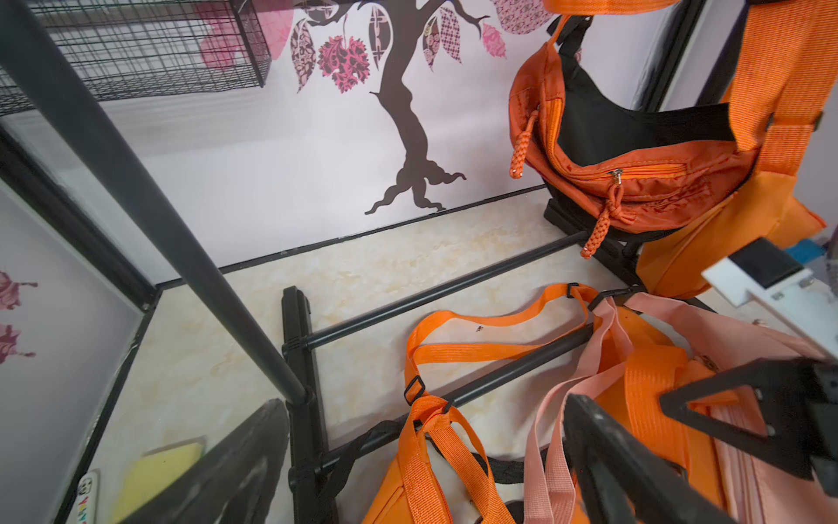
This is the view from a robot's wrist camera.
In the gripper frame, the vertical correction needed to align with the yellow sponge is 27.1 centimetres down.
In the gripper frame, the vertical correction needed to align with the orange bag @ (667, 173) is 1.3 centimetres up.
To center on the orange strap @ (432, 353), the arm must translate right.
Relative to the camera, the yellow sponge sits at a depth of 33.5 centimetres.
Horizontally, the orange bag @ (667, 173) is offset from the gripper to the right.
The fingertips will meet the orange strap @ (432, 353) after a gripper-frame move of 1.5 centimetres right, 22.6 centimetres down and 25.2 centimetres forward.
